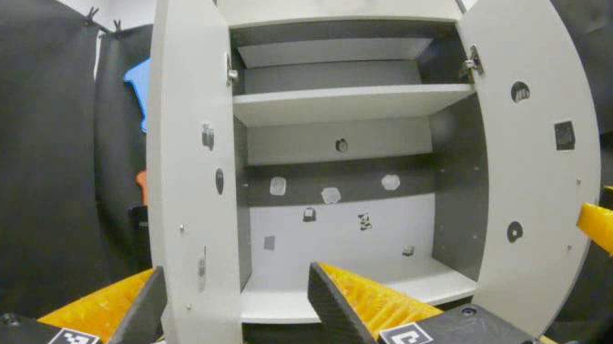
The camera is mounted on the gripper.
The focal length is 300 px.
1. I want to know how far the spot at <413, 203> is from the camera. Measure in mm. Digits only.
723
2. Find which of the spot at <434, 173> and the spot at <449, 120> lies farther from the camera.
spot at <434, 173>
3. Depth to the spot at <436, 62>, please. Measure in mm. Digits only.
603
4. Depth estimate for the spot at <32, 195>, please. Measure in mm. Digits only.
545
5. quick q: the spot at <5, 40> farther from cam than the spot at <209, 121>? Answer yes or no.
Yes.
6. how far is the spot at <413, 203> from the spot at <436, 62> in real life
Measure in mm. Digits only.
395
